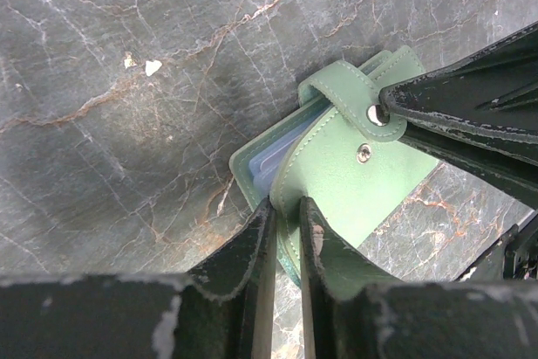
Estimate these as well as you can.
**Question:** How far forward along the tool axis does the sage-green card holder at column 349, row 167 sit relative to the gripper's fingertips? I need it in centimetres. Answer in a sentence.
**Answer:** The forward offset of the sage-green card holder at column 349, row 167 from the gripper's fingertips along the tool axis is 1.7 cm.

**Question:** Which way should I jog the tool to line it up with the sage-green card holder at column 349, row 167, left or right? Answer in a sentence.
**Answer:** Compared with the jaws, the sage-green card holder at column 349, row 167 is off to the right.

